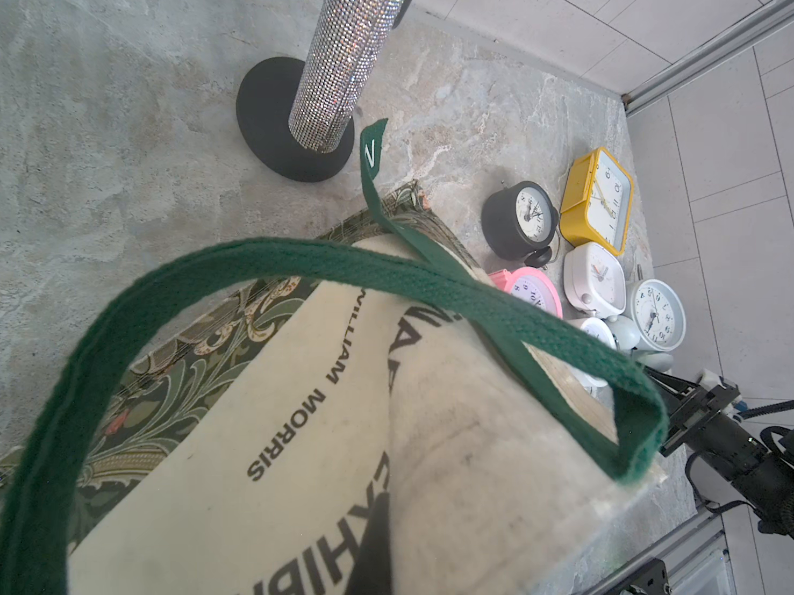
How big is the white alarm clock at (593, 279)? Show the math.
Physical size: about 10.3 cm
Endpoints: (590, 242), (597, 317)
Apparent size = sqrt((597 - 590)^2 + (317 - 242)^2) = 75 px
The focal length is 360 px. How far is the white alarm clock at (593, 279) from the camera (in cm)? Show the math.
Distance from the camera = focal length * physical size / apparent size = 360 * 10.3 / 75 = 49.4 cm
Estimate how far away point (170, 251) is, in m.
0.284
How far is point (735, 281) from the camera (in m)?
0.596
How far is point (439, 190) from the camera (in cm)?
42.8
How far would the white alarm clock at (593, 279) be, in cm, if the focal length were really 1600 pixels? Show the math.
Distance from the camera = focal length * physical size / apparent size = 1600 * 10.3 / 75 = 219.7 cm
